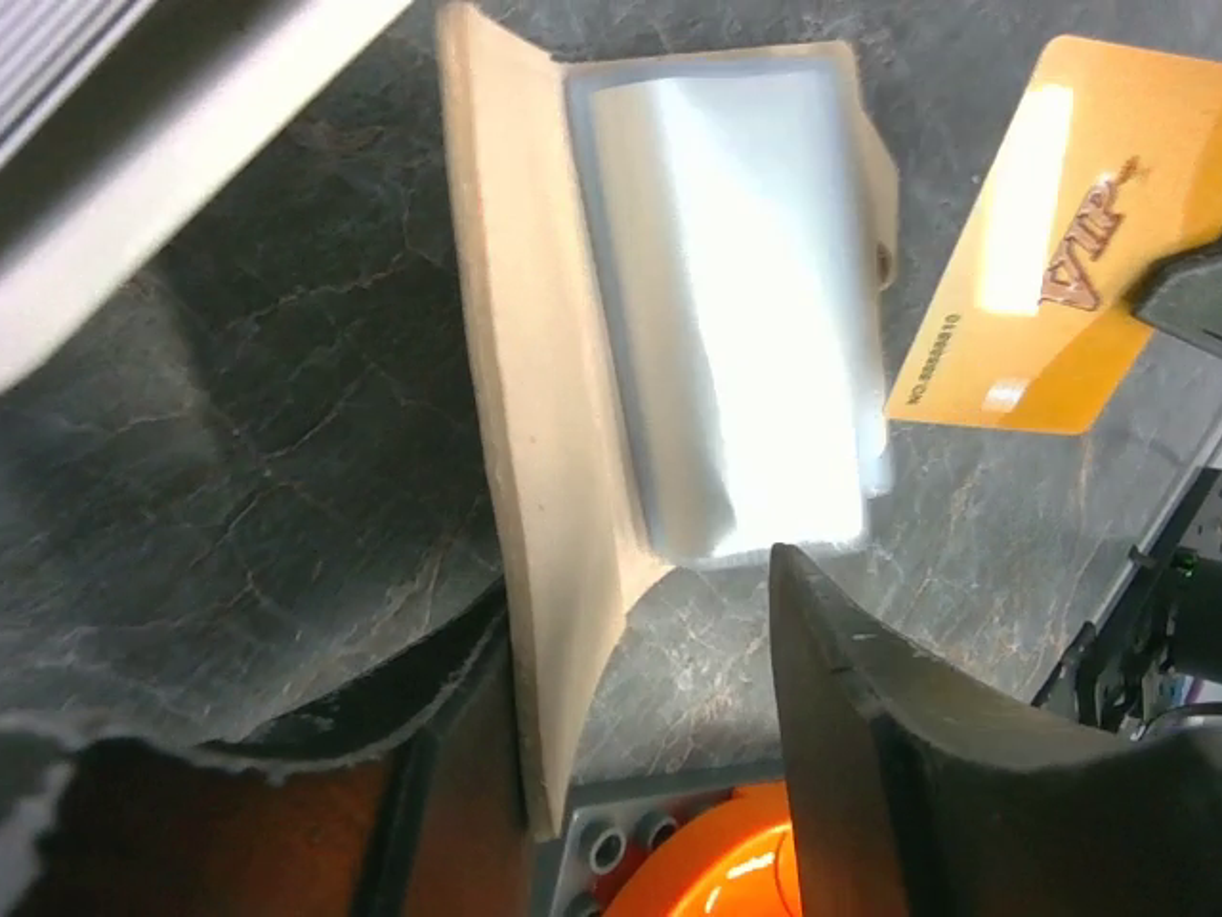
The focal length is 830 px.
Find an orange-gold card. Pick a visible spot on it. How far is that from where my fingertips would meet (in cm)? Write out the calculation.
Where the fingertips would meet: at (663, 564), depth ≈ 14.9 cm
Orange-gold card: at (1146, 132), depth ≈ 14.9 cm
Ahead = object depth - fingertip depth = 14.9 - 14.9 = 0.0 cm
Right of the fingertips ≈ 8.8 cm
Down from the fingertips ≈ -7.8 cm
Total distance = √(ahead² + right² + down²) = √(0.0² + 8.8² + (-7.8)²) = 11.8 cm
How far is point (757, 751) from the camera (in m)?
0.219
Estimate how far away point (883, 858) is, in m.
0.079
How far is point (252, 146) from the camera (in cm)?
6.4
